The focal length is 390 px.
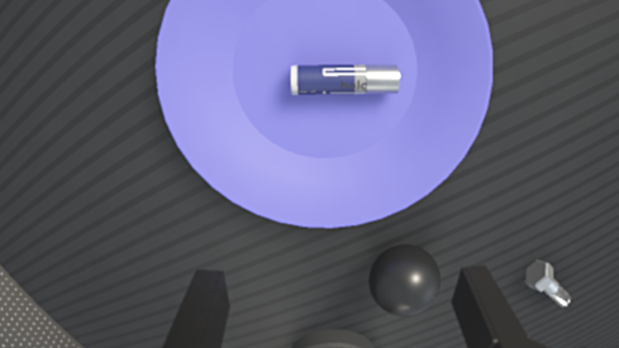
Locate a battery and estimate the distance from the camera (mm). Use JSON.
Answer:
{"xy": [344, 79], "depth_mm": 221}

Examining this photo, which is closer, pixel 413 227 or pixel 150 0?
pixel 150 0

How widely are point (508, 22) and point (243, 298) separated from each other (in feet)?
1.028

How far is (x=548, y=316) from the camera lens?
35.9cm

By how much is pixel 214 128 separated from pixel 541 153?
9.65 inches

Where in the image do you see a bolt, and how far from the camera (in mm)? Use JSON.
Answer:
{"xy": [543, 280], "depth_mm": 296}

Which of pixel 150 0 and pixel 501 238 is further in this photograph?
pixel 501 238

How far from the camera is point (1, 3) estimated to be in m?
0.210

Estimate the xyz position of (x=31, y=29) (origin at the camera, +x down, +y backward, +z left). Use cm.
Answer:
(-10.9, -22.2, 20.8)

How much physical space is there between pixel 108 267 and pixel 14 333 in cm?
26.2

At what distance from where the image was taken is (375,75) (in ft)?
0.723

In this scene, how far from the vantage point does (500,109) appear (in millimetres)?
249

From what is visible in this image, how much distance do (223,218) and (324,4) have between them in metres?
0.176

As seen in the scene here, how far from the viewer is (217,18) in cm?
21.5

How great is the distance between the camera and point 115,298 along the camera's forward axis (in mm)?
350

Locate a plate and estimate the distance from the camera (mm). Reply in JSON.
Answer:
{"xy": [323, 20], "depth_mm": 222}

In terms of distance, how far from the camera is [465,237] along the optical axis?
303 millimetres

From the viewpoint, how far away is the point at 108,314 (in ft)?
1.197

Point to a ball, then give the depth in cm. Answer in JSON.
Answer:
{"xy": [404, 280], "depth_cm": 26.1}

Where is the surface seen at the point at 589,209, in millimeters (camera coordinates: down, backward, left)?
(32, -289, -258)
